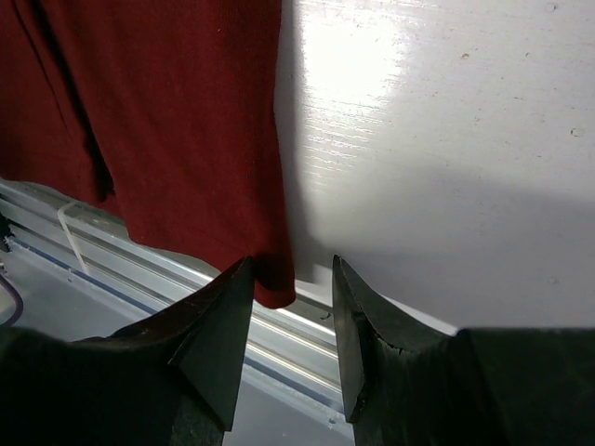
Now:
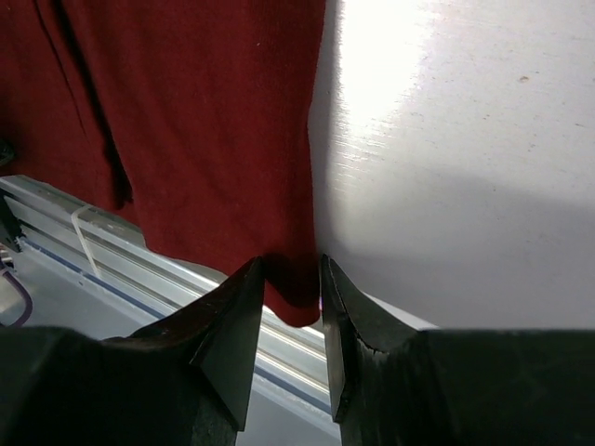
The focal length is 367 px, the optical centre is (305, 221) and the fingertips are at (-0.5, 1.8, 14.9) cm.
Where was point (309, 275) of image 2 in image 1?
[284, 259]
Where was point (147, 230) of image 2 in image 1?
[129, 222]
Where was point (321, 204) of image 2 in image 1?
[291, 188]
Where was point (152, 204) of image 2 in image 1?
[133, 195]
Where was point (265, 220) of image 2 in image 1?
[240, 205]
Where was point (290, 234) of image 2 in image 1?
[261, 217]
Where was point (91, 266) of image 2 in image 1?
[79, 262]
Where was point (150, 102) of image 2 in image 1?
[127, 94]
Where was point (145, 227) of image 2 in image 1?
[127, 218]
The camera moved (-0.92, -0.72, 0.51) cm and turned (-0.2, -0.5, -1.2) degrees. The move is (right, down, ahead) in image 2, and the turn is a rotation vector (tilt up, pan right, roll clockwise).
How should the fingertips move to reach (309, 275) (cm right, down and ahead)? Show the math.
Same point in image 1: (284, 259)
Lens distortion: small
Corrected for the turn = (284, 259) rotated by (0.2, 0.5, 1.2) degrees = (286, 257)
Disparity in x = 286 - 309 = -23 px
Pixels from centre = 286 - 305 = -19 px
Depth = (focal length * move right - pixels from centre * move ahead) / disparity = (367 * (-0.92) - (-19) * 0.51) / (-23) = (-337.64 - (-9.69)) / (-23) = -327.95 / (-23) = 14.3 cm
Right of the camera = (x - centre x) * depth / focal length = (309 - 305) * 14.3 / 367 = 0.2 cm
Down from the camera = (y - centre y) * depth / focal length = (275 - 221) * 14.3 / 367 = 2.1 cm
Offset = (right, down, depth) - fingertips = (0.2, 2.1, 14.3) - (-0.5, 1.8, 14.9) = (0.7, 0.3, -0.6) cm
Between the fingers? yes
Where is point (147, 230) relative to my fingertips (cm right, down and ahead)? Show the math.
Same point in image 1: (129, 222)
Lens distortion: small
Corrected for the turn = (129, 222) rotated by (0.2, 0.5, 1.2) degrees = (133, 217)
Disparity in x = 133 - 147 = -14 px
Pixels from centre = 133 - 305 = -172 px
Depth = (focal length * move right - pixels from centre * move ahead) / disparity = (367 * (-0.92) - (-172) * 0.51) / (-14) = (-337.64 - (-87.72)) / (-14) = -249.92 / (-14) = 17.9 cm
Right of the camera = (x - centre x) * depth / focal length = (147 - 305) * 17.9 / 367 = -7.7 cm
Down from the camera = (y - centre y) * depth / focal length = (230 - 221) * 17.9 / 367 = 0.4 cm
Offset = (right, down, depth) - fingertips = (-7.7, 0.4, 17.9) - (-0.5, 1.8, 14.9) = (-7.2, -1.4, 3.0) cm
Between the fingers? no
